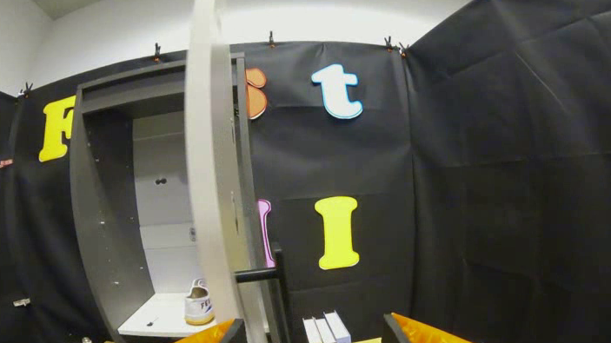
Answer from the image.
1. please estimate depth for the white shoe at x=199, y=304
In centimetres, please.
around 50.5 cm
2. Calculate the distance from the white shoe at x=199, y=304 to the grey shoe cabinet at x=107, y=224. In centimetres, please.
around 29.7 cm
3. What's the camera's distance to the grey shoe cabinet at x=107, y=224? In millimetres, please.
around 527 mm
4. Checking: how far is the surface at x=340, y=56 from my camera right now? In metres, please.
around 1.121 m
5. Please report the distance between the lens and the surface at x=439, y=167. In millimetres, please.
around 970 mm
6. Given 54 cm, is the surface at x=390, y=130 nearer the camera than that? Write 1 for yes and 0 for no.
0
